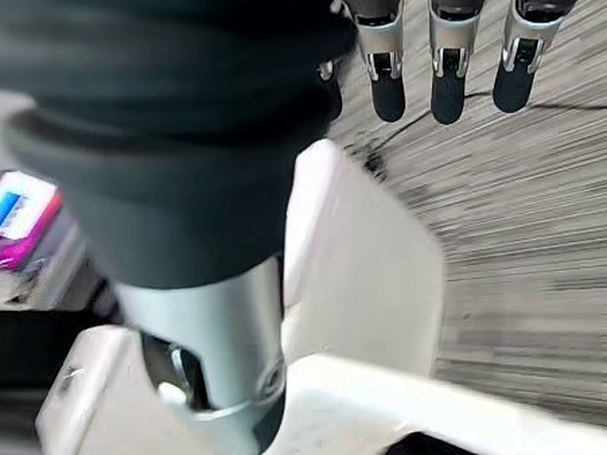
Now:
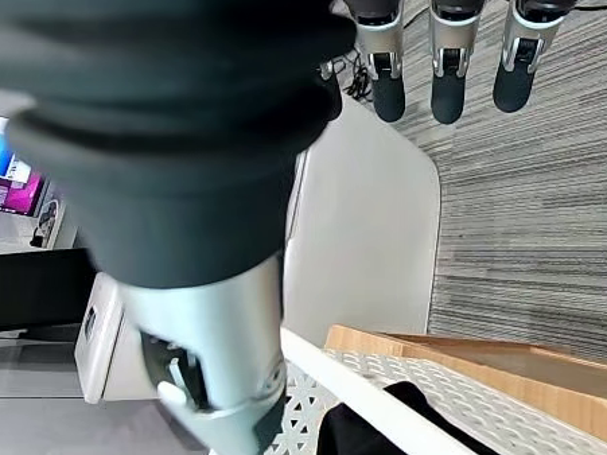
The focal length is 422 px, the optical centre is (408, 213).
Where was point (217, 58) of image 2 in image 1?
on the gripper
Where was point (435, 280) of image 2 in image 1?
[438, 365]
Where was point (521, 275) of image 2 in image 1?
[530, 358]
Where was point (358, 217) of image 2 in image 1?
[366, 285]
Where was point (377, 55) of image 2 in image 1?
on the gripper
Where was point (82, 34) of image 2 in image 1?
on the gripper
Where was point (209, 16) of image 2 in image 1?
on the gripper
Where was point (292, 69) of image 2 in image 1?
on the gripper
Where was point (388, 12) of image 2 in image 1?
on the gripper
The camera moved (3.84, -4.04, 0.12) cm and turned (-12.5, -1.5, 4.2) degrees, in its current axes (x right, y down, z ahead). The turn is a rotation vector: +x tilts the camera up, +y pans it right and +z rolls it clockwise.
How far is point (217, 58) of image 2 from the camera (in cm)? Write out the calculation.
In image 1: it moves with the camera, so can't triangulate
Depth ≈ 4.1 cm
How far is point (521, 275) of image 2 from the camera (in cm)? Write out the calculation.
In image 1: (530, 358)
Lens distortion: small
Corrected for the turn = (530, 358) rotated by (12.5, 1.5, -4.2) degrees = (543, 252)
Disparity in y = 252 − 275 = -23 px
Pixels from centre = 252 − 213 = 39 px
Depth = (focal length × move down − pixels from centre × move ahead) / disparity = (422 × (-4.04) − 39 × 0.12) / (-23) = (-1704.88 − 4.68) / (-23) = -1709.56 / (-23) = 74.3 cm
